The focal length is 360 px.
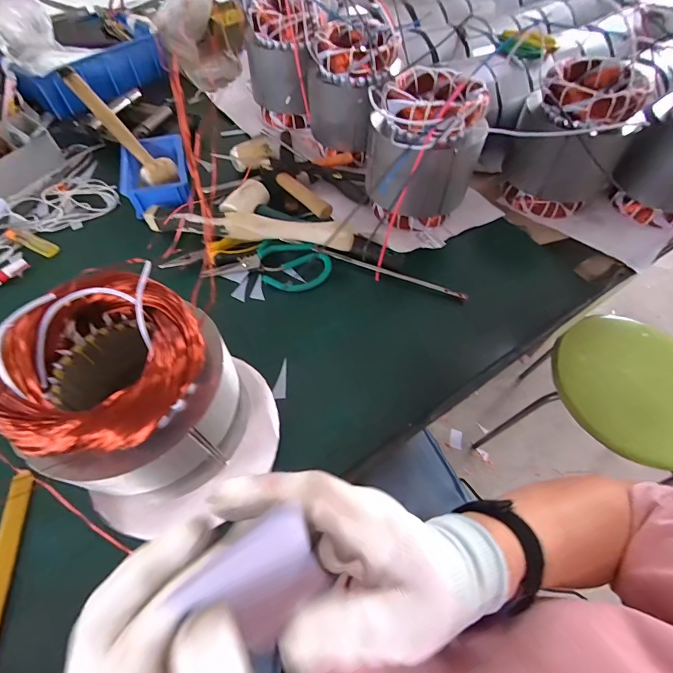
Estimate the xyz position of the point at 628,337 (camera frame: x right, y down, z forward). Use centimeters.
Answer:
(69.4, 0.2, 85.8)

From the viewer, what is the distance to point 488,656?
0.232 meters

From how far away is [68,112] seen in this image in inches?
29.38

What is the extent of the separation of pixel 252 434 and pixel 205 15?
0.999 meters

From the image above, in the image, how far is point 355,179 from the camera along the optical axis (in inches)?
24.81

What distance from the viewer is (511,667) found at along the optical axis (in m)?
0.219

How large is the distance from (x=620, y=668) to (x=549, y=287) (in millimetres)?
521

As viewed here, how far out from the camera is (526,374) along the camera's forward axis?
1.309m

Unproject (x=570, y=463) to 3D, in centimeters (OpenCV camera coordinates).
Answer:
(70.3, 38.2, 108.4)

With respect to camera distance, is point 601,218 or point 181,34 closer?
point 601,218

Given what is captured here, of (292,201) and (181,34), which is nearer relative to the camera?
(292,201)

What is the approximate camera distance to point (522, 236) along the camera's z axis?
1.932 ft

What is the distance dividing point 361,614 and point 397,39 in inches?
28.03

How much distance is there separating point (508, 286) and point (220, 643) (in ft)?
2.250

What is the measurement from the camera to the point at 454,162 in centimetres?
47.6

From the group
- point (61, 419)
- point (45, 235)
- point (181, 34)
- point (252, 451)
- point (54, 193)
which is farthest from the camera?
point (181, 34)

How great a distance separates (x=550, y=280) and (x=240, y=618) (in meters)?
0.621

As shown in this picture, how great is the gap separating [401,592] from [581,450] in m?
1.126

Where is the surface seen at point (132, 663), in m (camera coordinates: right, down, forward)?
(-0.073, 0.118, 0.130)

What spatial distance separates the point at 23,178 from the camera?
624 mm

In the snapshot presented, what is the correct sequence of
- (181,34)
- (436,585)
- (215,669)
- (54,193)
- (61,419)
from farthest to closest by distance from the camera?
(181,34), (54,193), (61,419), (436,585), (215,669)

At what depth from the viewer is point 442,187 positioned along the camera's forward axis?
509mm

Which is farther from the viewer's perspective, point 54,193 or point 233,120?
point 233,120
